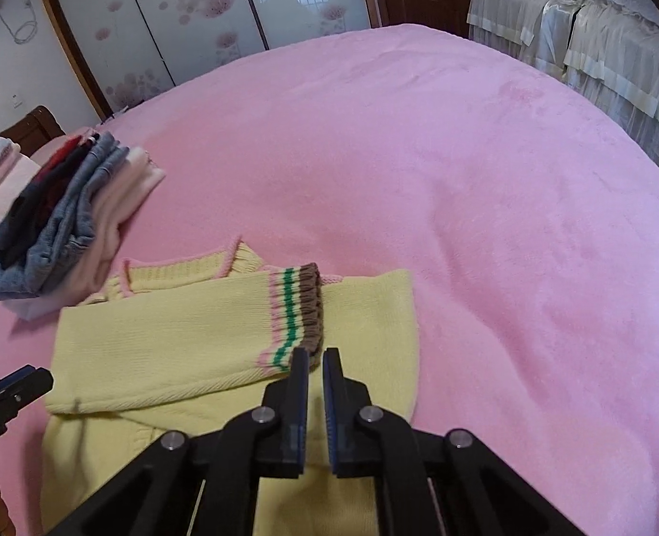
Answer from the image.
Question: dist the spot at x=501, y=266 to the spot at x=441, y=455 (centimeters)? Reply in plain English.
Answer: Measured in 3D, the distance from the spot at x=501, y=266 to the spot at x=441, y=455 is 16.0cm.

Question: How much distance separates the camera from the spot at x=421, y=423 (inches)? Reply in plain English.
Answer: The range from the camera to the spot at x=421, y=423 is 5.3in.

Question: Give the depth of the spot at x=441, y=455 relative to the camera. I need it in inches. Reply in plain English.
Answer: The spot at x=441, y=455 has a depth from the camera of 2.4in.

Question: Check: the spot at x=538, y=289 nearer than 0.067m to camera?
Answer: No.

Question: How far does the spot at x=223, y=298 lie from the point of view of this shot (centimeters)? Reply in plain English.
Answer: The depth of the spot at x=223, y=298 is 19.1cm.

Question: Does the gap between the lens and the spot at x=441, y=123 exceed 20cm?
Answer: Yes.

